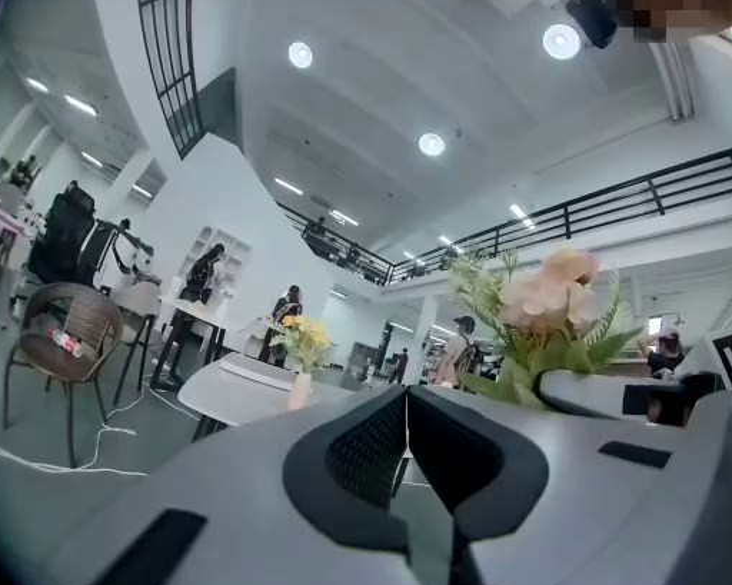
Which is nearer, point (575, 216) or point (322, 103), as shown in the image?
point (575, 216)

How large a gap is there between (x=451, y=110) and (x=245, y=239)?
4.884m

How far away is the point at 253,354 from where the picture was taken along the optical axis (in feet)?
11.954

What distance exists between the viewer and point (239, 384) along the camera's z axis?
654 mm

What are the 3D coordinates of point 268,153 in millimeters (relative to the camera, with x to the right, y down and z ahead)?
(-3531, -4690, 6511)

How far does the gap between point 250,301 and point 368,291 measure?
3.308 m

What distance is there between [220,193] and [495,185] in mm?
6330

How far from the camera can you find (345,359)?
6511 mm

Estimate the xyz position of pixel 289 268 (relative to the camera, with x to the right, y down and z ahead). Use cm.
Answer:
(-145.4, -45.0, 405.6)

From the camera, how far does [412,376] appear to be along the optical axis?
3669 millimetres

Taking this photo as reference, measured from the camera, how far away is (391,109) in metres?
4.063

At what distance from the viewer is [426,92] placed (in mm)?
3340

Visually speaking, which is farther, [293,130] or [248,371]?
[293,130]

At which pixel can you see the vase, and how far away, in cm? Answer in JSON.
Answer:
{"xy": [299, 388], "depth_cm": 65.2}

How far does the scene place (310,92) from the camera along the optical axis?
416.6 cm

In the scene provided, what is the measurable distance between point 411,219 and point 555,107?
5.396 meters

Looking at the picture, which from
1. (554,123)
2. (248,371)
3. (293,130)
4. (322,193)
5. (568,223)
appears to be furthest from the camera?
(322,193)

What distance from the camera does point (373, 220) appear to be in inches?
316.81
